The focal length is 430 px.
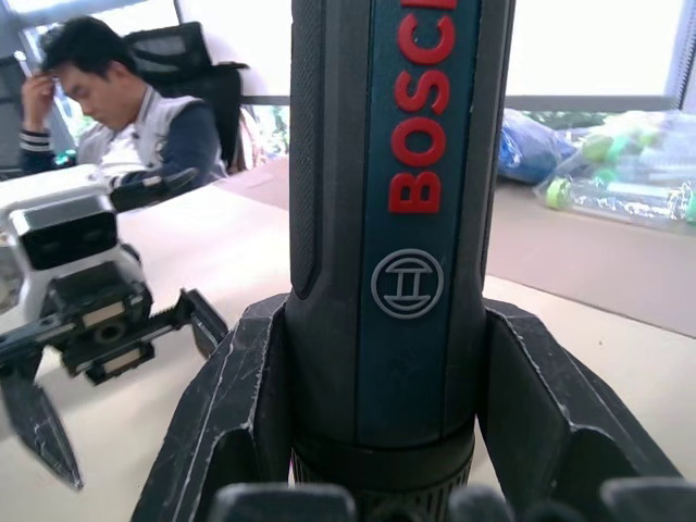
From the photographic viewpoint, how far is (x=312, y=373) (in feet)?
0.247

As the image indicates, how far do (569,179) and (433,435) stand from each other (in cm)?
44.8

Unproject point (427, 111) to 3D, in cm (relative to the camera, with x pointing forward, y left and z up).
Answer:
(6.0, -1.1, 2.1)

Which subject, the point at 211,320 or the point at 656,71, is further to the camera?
the point at 656,71

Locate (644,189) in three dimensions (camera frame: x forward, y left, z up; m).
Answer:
(0.405, -0.284, 0.068)

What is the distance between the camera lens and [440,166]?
0.062 meters

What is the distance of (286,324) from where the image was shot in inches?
3.14

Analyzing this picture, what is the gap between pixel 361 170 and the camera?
0.203 feet

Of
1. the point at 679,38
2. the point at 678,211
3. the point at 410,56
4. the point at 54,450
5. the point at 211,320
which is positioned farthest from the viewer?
the point at 679,38

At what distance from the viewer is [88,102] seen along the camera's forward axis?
113.4 cm

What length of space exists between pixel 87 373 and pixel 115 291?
5.2 cm

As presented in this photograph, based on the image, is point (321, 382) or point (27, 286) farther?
point (27, 286)

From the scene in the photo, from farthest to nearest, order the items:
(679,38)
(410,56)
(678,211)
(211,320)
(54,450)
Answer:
(679,38)
(678,211)
(211,320)
(54,450)
(410,56)

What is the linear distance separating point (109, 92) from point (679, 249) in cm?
128.1

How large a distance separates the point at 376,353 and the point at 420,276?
15mm

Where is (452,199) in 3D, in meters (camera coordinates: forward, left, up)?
(0.064, -0.016, 0.009)

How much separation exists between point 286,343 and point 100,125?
4.782 feet

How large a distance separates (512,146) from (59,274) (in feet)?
1.498

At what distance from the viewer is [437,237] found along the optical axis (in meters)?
0.064

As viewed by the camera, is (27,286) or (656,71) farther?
(656,71)

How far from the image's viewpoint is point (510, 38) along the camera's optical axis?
63 millimetres

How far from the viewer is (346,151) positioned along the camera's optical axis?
0.203 feet

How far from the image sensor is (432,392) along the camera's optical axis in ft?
0.238
